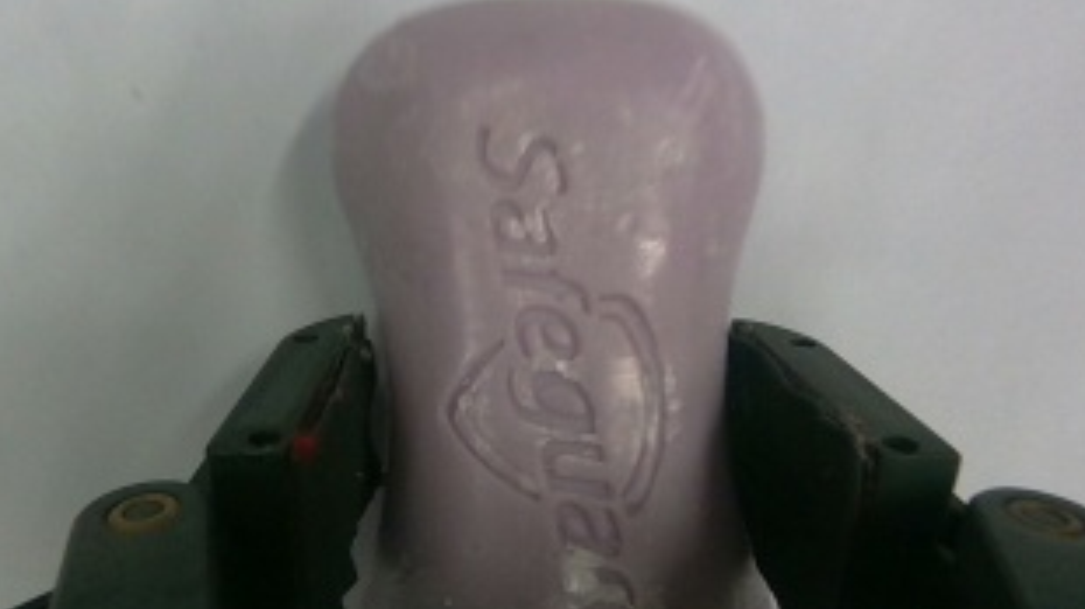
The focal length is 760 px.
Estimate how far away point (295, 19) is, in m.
0.107
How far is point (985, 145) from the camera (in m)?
0.110
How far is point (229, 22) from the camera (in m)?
0.106
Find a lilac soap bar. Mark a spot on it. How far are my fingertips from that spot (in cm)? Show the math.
Where the fingertips would meet: at (544, 367), depth ≈ 11.2 cm
Lilac soap bar: at (551, 117), depth ≈ 7.7 cm
Forward = object depth - fingertip depth = 7.7 - 11.2 = -3.5 cm
Right of the fingertips ≈ -0.2 cm
Down from the fingertips ≈ -2.6 cm
Straight-line distance = √(forward² + right² + down²) = √((-3.5)² + (-0.2)² + (-2.6)²) = 4.4 cm
